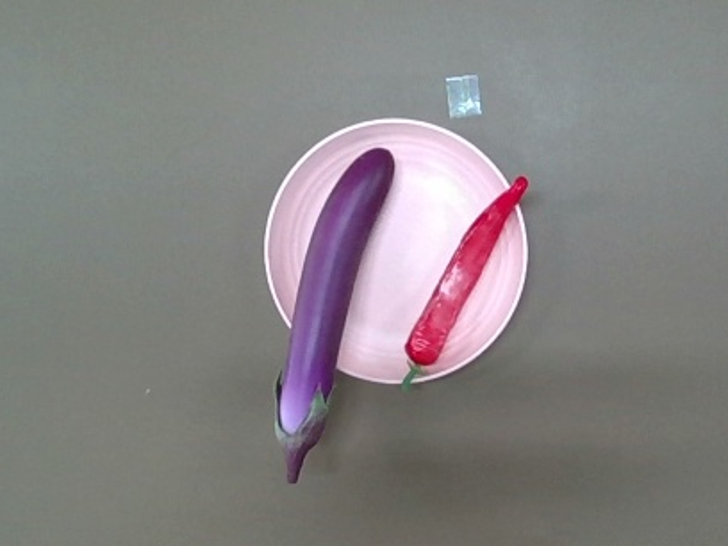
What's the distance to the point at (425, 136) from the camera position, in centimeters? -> 51.4 centimeters
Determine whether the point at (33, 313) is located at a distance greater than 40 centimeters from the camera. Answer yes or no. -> yes
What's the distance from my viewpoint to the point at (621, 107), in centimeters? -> 49.8 centimeters
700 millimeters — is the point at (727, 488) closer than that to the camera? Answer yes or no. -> yes
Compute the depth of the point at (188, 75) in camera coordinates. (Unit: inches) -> 21.8 inches
